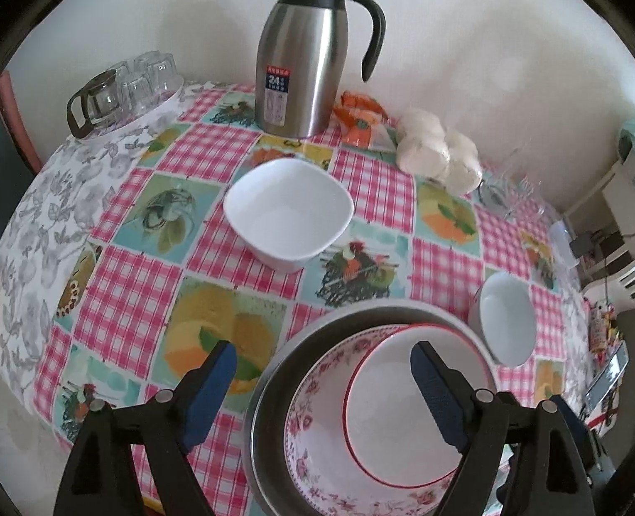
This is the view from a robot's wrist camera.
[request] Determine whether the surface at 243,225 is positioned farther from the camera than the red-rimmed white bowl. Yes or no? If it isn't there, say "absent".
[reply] yes
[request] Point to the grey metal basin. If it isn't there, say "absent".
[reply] 264,410
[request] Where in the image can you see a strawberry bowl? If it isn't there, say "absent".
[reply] absent
